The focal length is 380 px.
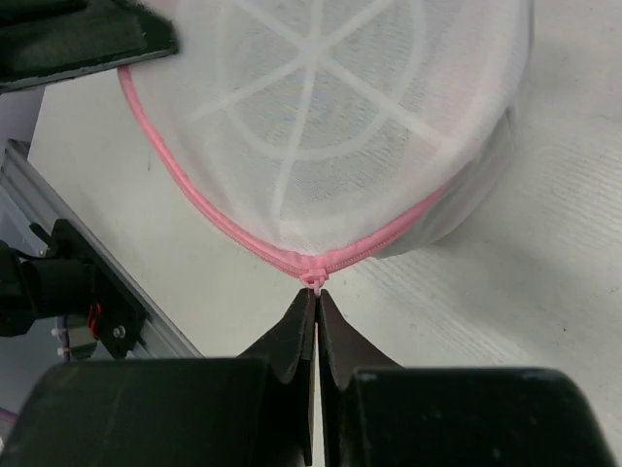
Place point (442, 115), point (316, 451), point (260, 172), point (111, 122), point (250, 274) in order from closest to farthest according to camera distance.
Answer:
1. point (316, 451)
2. point (442, 115)
3. point (260, 172)
4. point (250, 274)
5. point (111, 122)

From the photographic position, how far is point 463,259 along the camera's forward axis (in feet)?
0.773

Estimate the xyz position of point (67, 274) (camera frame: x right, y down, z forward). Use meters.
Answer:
(-0.264, 0.037, 0.398)

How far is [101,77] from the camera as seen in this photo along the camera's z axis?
0.443m

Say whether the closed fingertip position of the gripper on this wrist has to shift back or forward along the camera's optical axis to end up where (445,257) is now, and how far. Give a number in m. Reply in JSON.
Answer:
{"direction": "forward", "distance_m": 0.092}

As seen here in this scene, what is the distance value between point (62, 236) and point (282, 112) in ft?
1.433

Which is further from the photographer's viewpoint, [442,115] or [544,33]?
[544,33]

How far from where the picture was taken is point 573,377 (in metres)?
0.206

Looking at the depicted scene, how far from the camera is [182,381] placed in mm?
33

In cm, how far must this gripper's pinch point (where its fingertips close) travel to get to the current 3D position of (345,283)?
13.1

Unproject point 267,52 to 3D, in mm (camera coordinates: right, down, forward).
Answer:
(-21, -77, 157)

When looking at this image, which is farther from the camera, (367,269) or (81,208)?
(81,208)

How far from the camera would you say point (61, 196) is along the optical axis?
491 mm

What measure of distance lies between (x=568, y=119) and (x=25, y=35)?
260 mm

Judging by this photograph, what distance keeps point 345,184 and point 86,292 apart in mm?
385

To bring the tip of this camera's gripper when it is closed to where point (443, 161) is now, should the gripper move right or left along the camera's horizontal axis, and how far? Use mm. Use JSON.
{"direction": "right", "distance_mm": 42}

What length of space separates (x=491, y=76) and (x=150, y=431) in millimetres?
130

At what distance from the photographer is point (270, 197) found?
14.8cm

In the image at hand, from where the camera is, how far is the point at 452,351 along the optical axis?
0.239m

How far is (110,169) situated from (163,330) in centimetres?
19.6

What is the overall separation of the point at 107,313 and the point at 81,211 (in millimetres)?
140

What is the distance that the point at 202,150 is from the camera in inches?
6.32

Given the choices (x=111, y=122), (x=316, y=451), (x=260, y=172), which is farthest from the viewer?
(x=111, y=122)

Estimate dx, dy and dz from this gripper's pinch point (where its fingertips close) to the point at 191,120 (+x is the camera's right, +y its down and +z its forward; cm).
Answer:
(-5.3, -6.9, 1.4)

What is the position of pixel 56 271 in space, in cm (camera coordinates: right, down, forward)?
(-27.0, 3.3, 39.0)

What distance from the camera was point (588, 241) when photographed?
0.664 feet
